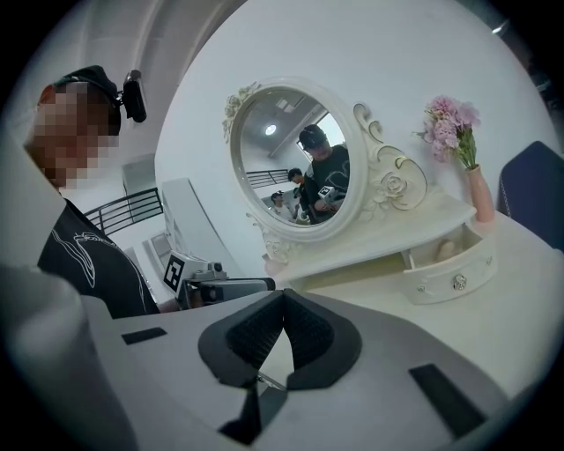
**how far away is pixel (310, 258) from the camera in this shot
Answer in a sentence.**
It's roughly 52.5 cm from the lens.

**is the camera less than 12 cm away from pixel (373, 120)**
no

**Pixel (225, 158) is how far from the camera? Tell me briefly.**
Looks like 65.5 cm.

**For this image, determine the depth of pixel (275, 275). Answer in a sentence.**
Pixel (275, 275) sits about 59.8 cm away.

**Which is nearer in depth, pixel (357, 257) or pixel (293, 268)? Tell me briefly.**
pixel (357, 257)

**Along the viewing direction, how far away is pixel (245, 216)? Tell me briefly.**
About 72.3 cm.

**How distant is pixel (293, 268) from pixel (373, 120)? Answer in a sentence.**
They're about 57.4 cm apart.

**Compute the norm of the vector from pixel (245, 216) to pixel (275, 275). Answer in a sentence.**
I get 35.4 cm.

